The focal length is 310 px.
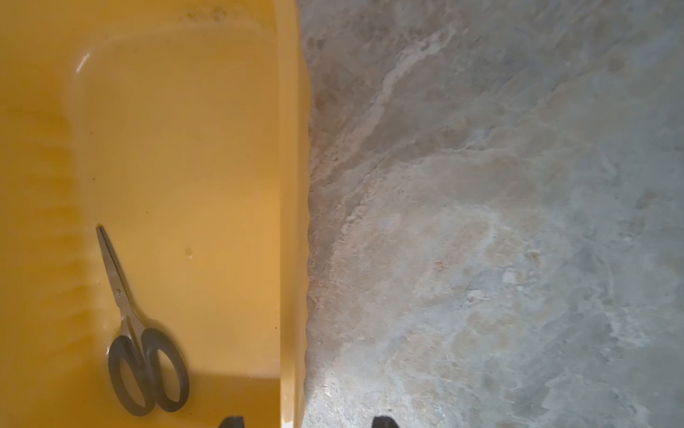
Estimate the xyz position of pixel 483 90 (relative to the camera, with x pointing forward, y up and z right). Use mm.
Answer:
(149, 48, 59)

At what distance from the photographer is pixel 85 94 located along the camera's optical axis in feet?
0.574

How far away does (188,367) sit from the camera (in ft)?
0.600

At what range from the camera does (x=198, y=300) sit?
177mm

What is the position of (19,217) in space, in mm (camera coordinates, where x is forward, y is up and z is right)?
(150, -1, -174)

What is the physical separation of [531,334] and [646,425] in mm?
62

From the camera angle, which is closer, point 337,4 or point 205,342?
point 337,4

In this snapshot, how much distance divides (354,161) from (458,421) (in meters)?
0.139

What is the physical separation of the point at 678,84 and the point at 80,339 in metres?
0.319

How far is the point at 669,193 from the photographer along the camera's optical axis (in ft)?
0.469

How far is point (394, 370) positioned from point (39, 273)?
0.207 meters

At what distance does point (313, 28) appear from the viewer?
157mm

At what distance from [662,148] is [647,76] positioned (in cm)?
2.6

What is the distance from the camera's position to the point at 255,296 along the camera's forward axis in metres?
0.172

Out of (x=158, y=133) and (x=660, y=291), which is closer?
(x=660, y=291)

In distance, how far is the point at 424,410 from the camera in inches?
6.56

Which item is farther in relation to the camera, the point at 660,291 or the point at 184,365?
the point at 184,365

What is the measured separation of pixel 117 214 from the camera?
0.587ft

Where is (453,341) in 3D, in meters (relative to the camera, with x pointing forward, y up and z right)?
(0.161, -0.061, 0.056)

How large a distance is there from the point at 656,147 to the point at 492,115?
0.199 feet

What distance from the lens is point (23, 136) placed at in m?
0.154
